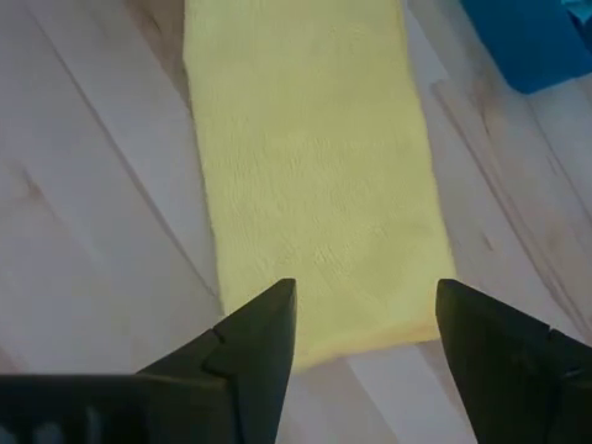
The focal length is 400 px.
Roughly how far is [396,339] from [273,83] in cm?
17.8

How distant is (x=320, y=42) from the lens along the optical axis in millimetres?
263

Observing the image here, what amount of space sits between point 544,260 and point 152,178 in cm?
27.5

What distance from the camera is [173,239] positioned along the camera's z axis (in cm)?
22.7

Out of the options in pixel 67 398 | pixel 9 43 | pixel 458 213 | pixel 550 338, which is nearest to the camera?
pixel 67 398

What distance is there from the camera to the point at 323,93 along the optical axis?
25.9 centimetres

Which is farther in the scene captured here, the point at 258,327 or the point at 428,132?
the point at 428,132

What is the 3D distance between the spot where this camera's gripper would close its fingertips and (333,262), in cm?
13.6

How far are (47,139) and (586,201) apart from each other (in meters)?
0.371

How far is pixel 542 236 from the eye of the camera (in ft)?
0.934

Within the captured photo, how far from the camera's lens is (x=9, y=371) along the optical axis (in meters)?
0.202

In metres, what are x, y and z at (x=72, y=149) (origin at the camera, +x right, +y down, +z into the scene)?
(-0.117, -0.038, 0.221)

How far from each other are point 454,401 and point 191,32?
0.283 metres

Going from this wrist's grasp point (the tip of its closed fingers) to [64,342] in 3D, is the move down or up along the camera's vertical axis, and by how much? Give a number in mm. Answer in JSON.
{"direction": "down", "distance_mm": 41}

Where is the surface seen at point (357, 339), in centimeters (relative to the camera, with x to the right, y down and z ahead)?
(3.7, 7.2, 24.1)

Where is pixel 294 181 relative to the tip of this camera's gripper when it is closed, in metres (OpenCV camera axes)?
(-0.021, -0.044, 0.138)

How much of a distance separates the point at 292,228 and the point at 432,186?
0.102m

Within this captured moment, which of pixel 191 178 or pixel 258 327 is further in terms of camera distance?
pixel 191 178

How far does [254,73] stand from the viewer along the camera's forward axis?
25.0 cm

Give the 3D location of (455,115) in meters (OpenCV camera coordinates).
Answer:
(0.116, -0.077, 0.281)

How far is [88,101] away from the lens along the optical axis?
0.226 metres

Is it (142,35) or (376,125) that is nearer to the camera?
(142,35)

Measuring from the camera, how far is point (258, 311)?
8.4cm

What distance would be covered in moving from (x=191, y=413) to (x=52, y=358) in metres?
0.199

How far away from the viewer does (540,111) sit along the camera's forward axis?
300 millimetres

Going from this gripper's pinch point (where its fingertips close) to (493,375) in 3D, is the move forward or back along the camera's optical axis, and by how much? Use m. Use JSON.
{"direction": "back", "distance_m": 0.035}

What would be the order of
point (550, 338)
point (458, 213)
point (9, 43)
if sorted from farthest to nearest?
point (458, 213)
point (9, 43)
point (550, 338)
